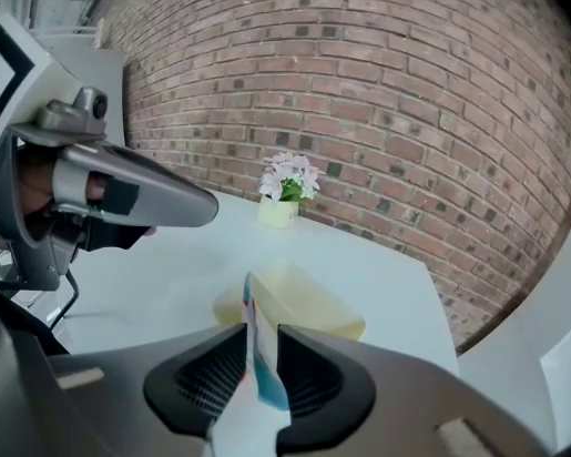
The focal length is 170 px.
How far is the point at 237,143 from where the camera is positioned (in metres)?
0.556

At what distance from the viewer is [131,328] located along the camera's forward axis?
151mm

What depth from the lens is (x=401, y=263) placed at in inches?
17.32

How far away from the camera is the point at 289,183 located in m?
0.392

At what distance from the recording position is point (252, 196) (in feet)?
2.067

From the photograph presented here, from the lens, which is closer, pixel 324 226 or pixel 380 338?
pixel 380 338

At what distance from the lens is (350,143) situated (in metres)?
0.448

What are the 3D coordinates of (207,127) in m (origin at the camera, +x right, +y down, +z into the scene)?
(-0.289, -0.405, 0.562)

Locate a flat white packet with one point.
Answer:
[258,379]

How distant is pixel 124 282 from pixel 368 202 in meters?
0.638

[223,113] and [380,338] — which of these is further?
[223,113]

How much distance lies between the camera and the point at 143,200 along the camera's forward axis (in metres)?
0.073

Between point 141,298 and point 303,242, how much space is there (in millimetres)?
372

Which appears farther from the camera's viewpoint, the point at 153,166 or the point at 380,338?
the point at 380,338

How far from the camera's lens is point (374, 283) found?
1.129ft

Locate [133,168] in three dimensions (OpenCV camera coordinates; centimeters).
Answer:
(-7.8, -3.4, 6.5)

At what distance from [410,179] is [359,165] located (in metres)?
0.152

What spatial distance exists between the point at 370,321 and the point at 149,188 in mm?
345
